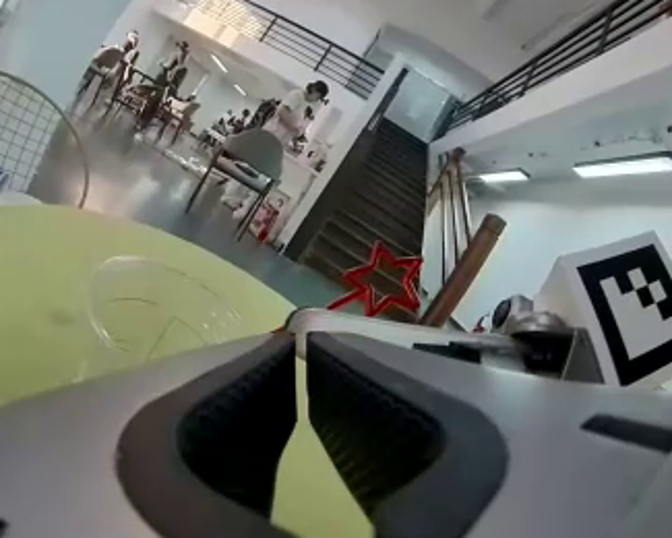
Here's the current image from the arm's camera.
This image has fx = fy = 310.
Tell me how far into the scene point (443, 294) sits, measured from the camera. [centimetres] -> That's 274.0 cm.
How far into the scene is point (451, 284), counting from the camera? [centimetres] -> Close to 271.8 cm.
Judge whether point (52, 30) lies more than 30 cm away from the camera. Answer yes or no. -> Yes
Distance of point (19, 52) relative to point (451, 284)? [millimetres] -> About 3020 mm apart.
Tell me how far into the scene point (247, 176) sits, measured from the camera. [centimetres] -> Approximately 213.6 cm.
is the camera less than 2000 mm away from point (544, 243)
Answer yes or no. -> No
